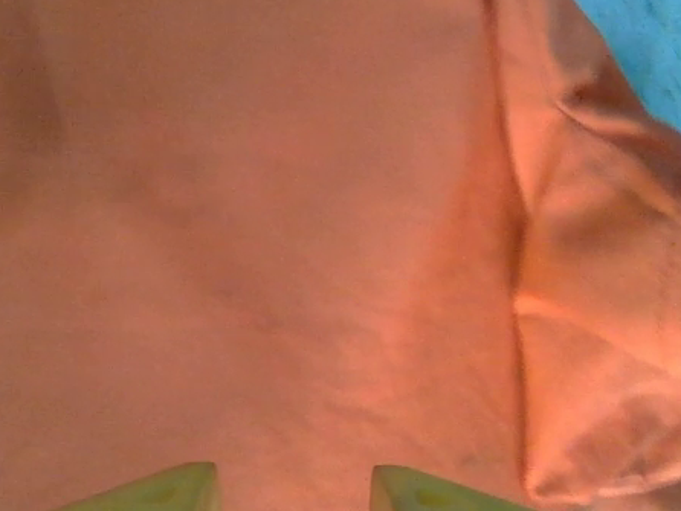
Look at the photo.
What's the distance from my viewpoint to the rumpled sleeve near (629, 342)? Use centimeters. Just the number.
20.6
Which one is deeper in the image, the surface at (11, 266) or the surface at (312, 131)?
surface at (312, 131)
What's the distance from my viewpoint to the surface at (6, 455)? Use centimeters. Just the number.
13.7
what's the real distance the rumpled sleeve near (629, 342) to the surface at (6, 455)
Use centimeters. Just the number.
19.2
